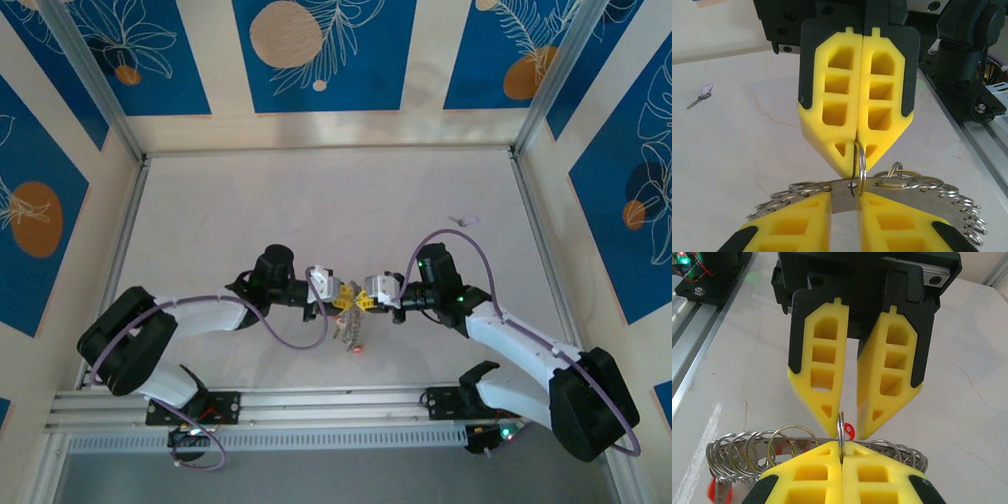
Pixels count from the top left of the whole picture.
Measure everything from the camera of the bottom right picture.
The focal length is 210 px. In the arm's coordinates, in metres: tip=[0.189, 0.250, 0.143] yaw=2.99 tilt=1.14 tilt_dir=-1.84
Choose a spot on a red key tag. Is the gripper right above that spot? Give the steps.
Red key tag: at (850, 431)
Spot straight below the gripper: (804, 495)
Gap right in the picture ≈ 0.046 m
Gap up in the picture ≈ 0.070 m
Picture right, in the arm's axes = (cos(yaw), sin(yaw)) = (cos(2.99), sin(2.99)) = (-0.989, 0.151)
Picture up, in the arm's axes = (-sin(yaw), cos(yaw)) = (-0.151, -0.989)
Move = gap right × picture right + gap up × picture up = 0.046 × (-0.989, 0.151) + 0.070 × (-0.151, -0.989) = (-0.056, -0.062) m
New position = tip + move = (0.189, 0.250) + (-0.056, -0.062) = (0.133, 0.188) m
Distance to move = √((-0.056)² + (-0.062)²) = 0.084 m
Lined up (within 0.02 m)? 0.084 ≥ 0.02, so no
